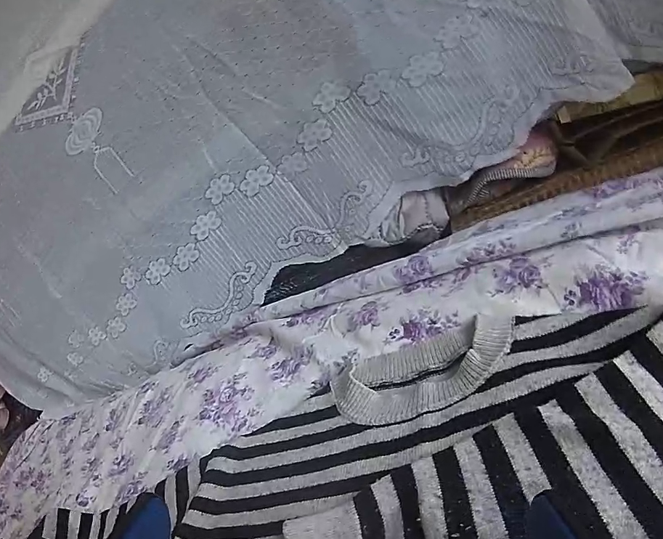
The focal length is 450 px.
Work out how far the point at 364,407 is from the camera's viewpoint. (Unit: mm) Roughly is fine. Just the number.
338
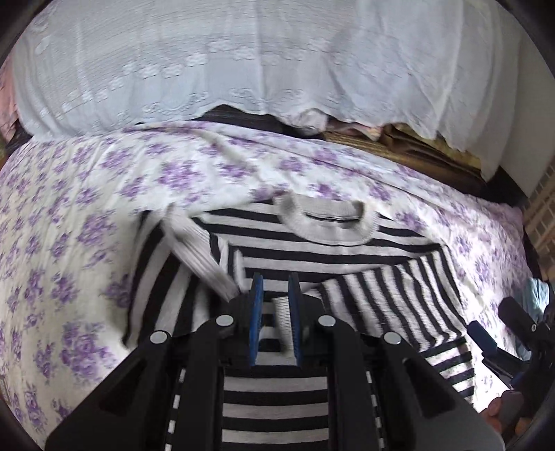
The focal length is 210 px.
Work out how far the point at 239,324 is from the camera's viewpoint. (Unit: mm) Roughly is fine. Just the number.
75
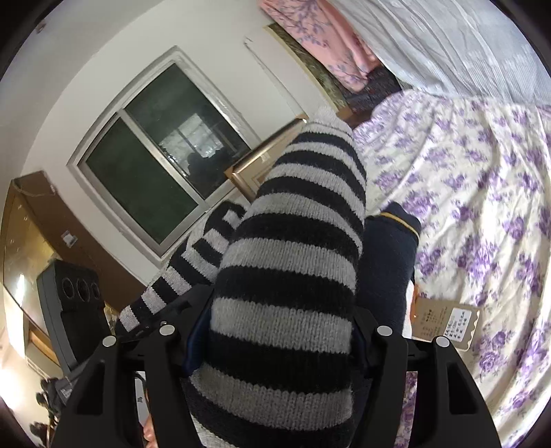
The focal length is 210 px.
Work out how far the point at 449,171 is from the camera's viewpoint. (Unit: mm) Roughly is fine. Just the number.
302
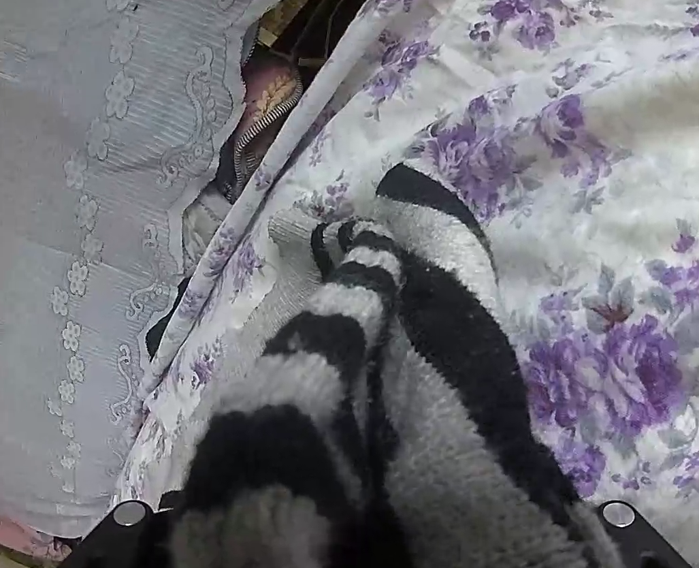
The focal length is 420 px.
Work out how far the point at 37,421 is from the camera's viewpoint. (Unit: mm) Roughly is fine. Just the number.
615
